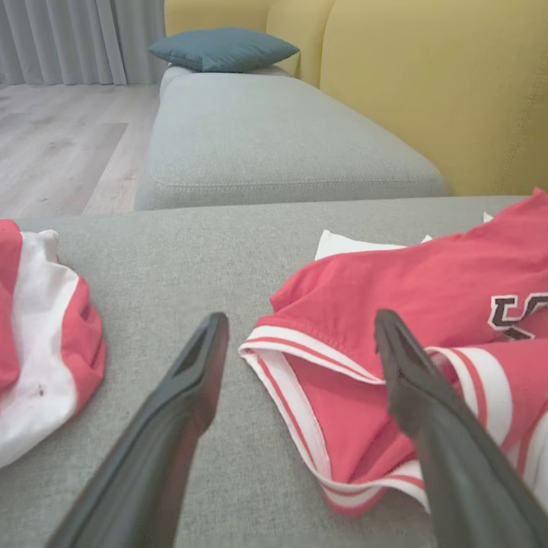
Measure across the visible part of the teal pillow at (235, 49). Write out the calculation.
Real size ≈ 63.9 cm
Opposite edges: (149, 49), (297, 49)
Size in pixels = 297 − 149 = 148 px
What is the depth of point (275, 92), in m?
1.086
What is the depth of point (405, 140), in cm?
88.9
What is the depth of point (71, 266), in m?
0.303
